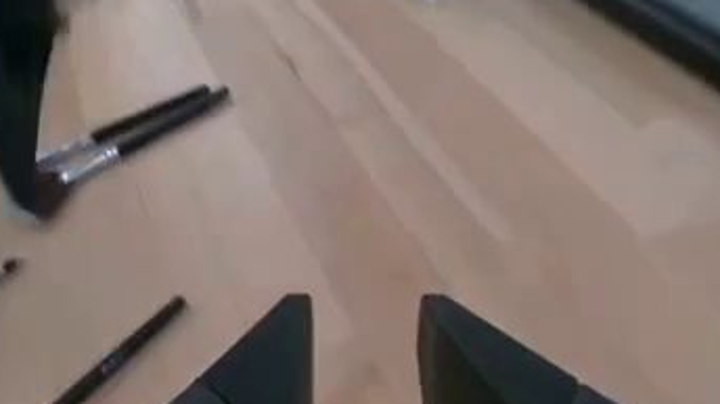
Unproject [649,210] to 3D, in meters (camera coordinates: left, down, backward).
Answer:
(-0.138, 0.004, -0.339)

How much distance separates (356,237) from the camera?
1.149ft

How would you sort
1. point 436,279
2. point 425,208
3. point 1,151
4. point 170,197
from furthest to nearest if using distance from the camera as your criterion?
point 170,197 → point 425,208 → point 436,279 → point 1,151

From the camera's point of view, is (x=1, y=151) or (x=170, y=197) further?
(x=170, y=197)

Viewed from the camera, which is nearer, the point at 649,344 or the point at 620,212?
the point at 649,344

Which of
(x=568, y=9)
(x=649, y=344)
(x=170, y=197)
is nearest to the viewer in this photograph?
(x=649, y=344)

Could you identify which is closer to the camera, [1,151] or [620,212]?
[1,151]

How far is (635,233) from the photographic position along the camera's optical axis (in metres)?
0.331

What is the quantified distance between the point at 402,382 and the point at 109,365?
136 mm

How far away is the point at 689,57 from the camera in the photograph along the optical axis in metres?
0.402

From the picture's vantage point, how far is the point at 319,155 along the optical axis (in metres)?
0.399

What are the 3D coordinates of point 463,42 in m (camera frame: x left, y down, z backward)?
(-0.067, -0.104, -0.457)

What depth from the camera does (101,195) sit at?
0.399 metres

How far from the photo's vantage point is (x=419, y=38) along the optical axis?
1.538ft

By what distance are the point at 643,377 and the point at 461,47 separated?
24.9 centimetres

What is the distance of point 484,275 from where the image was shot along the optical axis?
32.5cm

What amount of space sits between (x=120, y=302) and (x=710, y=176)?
30.1cm

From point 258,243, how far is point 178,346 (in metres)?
0.069

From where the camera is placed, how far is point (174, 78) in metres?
0.476

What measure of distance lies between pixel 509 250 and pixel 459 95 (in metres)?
0.125

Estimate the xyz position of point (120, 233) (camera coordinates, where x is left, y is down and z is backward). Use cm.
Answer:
(13.5, 1.8, -37.5)

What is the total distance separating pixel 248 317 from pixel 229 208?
7.8 centimetres

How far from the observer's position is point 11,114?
0.804ft
